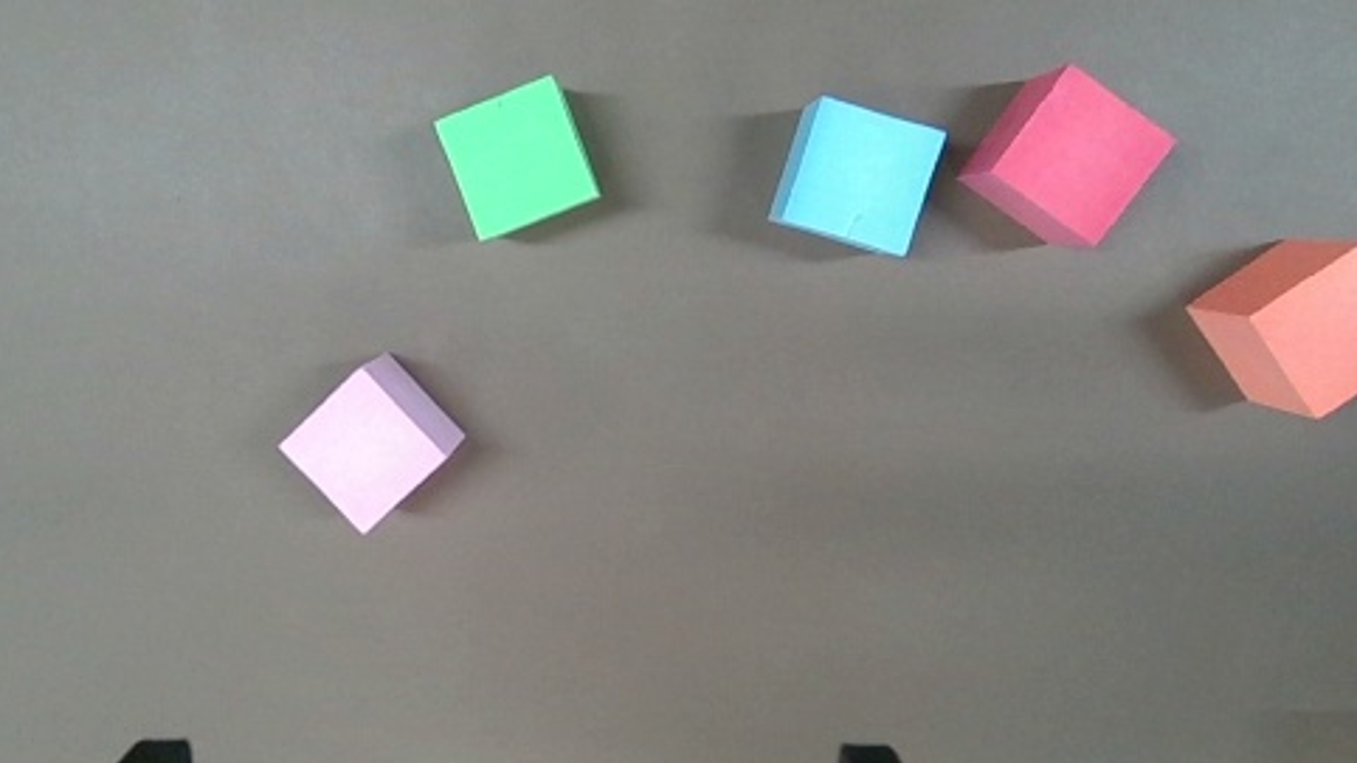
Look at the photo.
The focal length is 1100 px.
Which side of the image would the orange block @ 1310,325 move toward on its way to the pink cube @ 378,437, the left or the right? Left.
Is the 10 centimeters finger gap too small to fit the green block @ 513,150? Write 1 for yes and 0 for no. 0
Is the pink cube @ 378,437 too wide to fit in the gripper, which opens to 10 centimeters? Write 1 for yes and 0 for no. 0
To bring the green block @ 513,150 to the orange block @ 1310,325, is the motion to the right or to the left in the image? Right.
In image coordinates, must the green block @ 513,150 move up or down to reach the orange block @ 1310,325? Down.
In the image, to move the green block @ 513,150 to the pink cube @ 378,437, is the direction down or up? Down.
